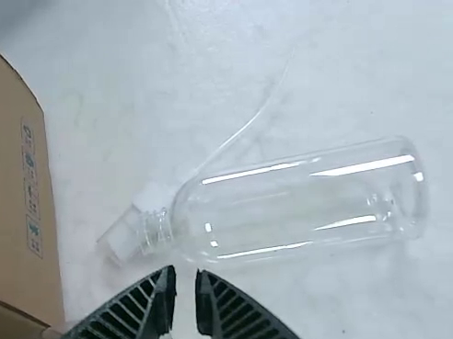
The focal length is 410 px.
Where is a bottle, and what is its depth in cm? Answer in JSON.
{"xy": [360, 193], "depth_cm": 19.8}
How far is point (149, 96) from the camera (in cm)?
25.7
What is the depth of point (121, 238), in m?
0.21
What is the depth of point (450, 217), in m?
0.18
